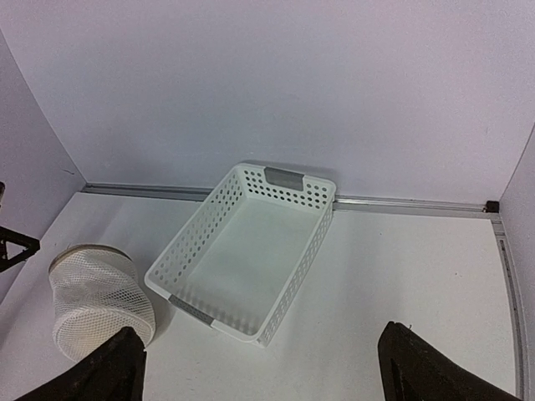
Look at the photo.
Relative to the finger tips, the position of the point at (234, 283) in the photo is higher.
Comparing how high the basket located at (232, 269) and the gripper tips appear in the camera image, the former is higher.
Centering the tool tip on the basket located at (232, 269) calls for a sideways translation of 5 cm left.
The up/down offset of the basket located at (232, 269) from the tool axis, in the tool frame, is 23 cm down.
